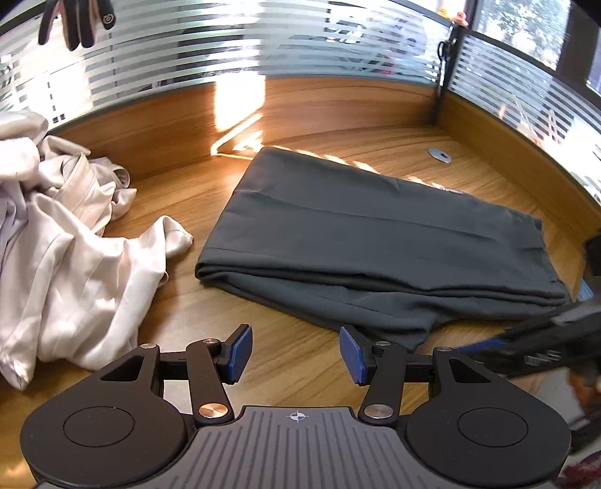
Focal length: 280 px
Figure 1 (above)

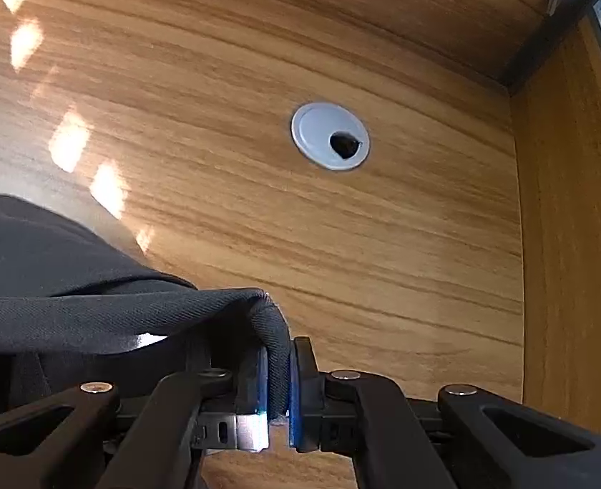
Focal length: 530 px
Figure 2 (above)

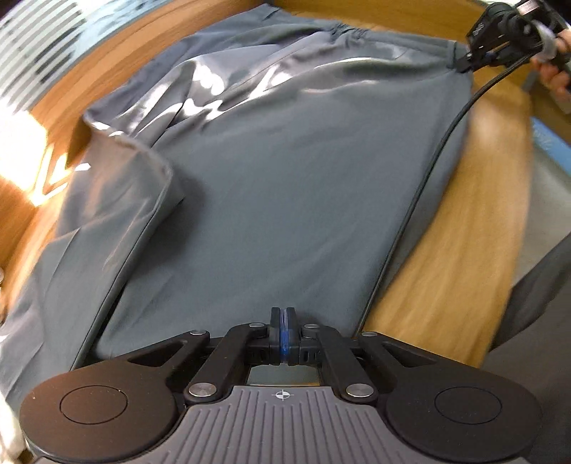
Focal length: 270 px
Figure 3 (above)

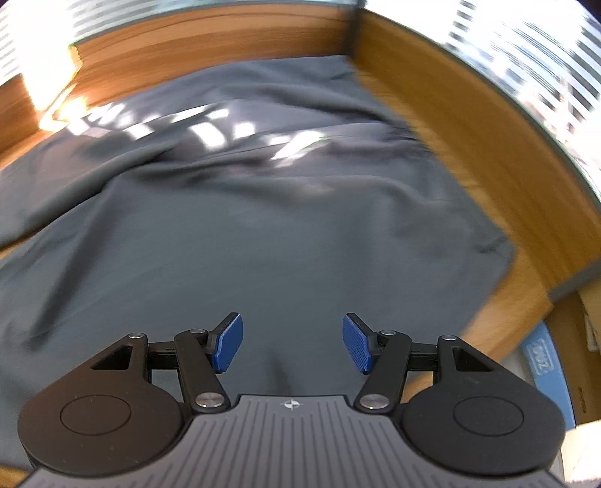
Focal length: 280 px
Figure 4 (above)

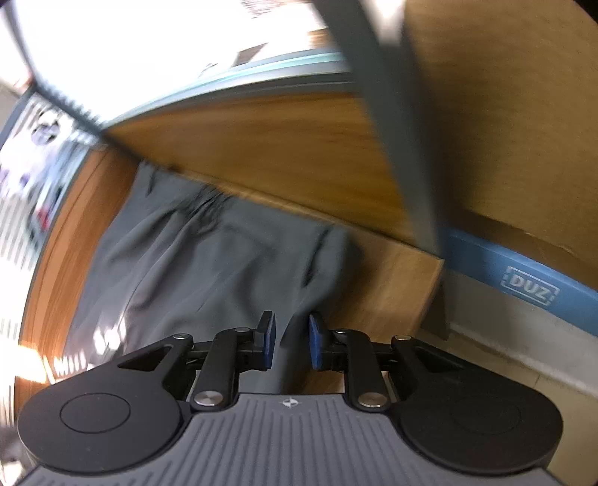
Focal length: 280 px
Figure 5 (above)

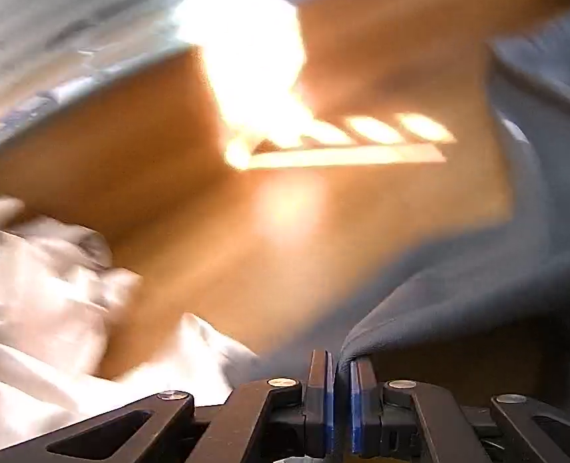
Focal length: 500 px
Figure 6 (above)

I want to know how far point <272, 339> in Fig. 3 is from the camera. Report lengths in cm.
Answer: 9.9 cm
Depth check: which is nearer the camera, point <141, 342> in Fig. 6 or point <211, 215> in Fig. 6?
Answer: Point <141, 342> in Fig. 6
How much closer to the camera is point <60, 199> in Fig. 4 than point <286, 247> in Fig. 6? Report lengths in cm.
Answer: 16.5 cm
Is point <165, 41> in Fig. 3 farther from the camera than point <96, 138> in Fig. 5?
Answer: No
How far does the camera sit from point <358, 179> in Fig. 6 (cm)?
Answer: 44.3 cm
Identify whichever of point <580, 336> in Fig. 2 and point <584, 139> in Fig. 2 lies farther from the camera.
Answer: Point <584, 139> in Fig. 2
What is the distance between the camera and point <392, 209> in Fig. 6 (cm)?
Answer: 41.2 cm
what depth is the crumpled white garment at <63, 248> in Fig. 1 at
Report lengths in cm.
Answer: 20.3 cm
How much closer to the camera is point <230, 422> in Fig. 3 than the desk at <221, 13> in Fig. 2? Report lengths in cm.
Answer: 38.1 cm
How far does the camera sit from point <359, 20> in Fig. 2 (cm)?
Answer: 47.4 cm
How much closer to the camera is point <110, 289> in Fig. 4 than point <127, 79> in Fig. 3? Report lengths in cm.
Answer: 11.2 cm
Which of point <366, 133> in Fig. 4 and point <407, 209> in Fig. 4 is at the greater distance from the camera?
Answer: Point <366, 133> in Fig. 4
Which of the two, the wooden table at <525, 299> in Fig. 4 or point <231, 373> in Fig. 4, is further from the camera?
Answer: The wooden table at <525, 299> in Fig. 4
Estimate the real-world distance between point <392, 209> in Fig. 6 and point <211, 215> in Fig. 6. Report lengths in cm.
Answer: 15.6 cm
